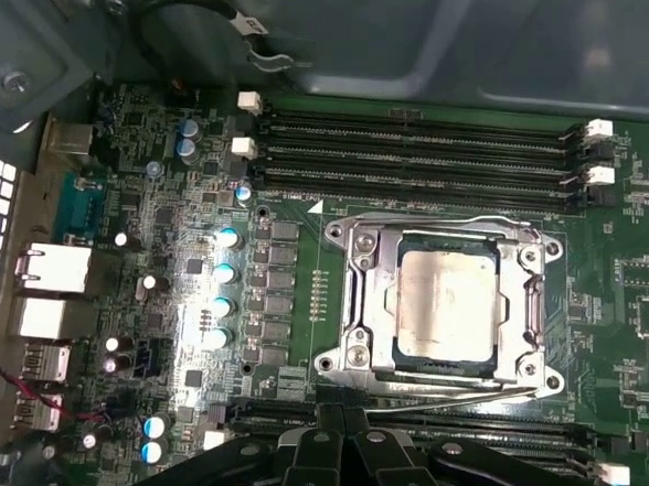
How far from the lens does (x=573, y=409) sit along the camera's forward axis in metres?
0.183

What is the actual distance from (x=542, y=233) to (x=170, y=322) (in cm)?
16.6

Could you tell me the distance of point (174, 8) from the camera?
149 mm

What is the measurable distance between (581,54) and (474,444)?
0.144 m

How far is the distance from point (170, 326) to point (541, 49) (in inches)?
7.15

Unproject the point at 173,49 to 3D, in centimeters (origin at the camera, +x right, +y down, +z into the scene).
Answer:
(-6.1, -7.8, 17.3)

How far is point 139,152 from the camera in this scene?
195 millimetres

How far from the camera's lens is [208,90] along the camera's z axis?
0.661ft

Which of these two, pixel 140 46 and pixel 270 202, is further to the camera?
pixel 270 202

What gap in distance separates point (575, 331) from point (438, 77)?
123mm

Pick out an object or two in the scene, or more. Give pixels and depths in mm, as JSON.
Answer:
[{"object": "green motherboard", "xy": [294, 207], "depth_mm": 193}, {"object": "cpu", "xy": [447, 304], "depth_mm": 180}]

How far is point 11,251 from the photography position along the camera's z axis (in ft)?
0.500

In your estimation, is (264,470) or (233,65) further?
(233,65)

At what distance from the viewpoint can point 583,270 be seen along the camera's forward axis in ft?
0.630

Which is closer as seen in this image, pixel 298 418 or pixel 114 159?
pixel 298 418

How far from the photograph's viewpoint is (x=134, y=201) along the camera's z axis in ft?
0.628

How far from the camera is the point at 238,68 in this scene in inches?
7.35

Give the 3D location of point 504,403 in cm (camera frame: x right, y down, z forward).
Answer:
(7.4, 6.6, 18.1)
